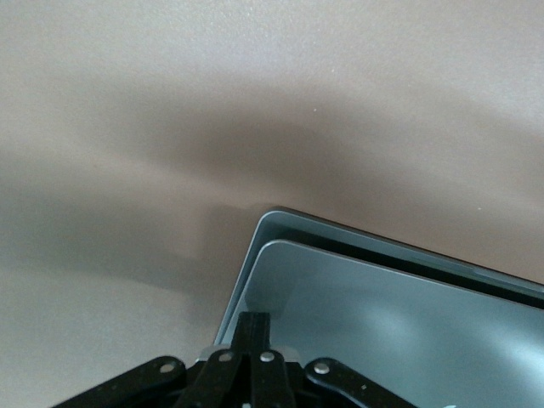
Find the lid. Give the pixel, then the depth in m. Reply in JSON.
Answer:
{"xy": [382, 332], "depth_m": 0.202}

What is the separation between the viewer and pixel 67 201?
0.527ft

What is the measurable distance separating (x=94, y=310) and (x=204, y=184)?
10.3 centimetres

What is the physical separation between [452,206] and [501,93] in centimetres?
5.9

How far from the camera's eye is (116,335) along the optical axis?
0.198 metres

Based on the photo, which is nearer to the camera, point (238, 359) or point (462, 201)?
point (238, 359)

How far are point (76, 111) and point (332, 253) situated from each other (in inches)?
5.52

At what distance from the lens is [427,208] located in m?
0.175

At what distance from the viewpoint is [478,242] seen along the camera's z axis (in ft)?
0.610

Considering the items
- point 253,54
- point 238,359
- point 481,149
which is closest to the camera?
point 238,359

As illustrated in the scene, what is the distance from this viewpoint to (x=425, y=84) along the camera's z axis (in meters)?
0.148

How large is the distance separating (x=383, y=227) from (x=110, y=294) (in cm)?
15.7

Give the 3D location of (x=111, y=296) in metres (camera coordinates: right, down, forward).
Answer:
(-0.092, 0.050, 0.186)

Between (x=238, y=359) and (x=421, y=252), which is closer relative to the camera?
(x=238, y=359)

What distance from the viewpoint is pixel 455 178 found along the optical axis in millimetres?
168

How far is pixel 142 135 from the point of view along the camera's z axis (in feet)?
0.492

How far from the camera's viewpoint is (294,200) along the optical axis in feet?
0.553

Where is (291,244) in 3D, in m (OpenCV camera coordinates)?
(0.009, 0.019, 0.172)
